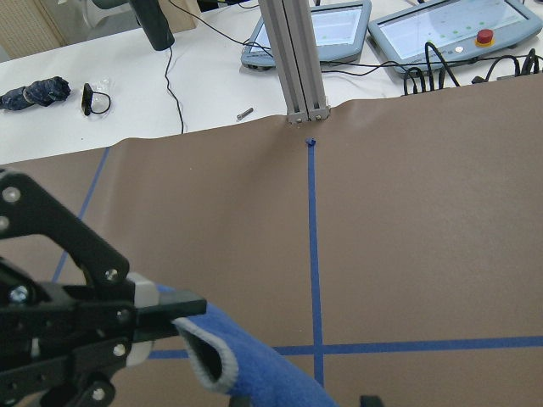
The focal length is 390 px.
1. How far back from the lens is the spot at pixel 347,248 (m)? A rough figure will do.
About 0.50 m.
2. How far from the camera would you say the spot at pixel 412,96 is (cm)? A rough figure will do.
About 63 cm.
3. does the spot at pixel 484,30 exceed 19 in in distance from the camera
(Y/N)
Y.
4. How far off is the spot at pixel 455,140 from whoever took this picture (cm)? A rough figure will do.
About 56 cm.
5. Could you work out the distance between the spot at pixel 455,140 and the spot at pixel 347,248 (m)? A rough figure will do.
About 0.23 m.
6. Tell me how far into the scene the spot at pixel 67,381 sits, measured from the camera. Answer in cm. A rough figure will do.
About 17 cm.
